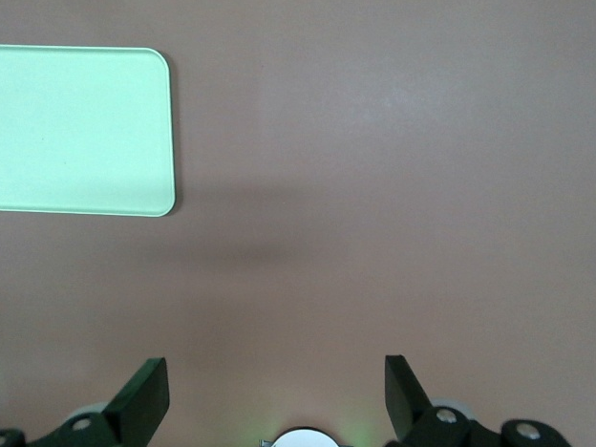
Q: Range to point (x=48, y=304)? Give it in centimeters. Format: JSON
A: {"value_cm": 68.9}
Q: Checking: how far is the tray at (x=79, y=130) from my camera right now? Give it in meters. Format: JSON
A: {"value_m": 0.609}
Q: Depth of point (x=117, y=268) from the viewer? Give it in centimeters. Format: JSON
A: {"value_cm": 66.4}
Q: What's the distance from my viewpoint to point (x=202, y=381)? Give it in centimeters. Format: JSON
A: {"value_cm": 70.6}
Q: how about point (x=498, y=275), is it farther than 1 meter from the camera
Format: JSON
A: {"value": false}
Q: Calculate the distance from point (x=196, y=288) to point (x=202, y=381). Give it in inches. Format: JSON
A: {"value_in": 7.5}
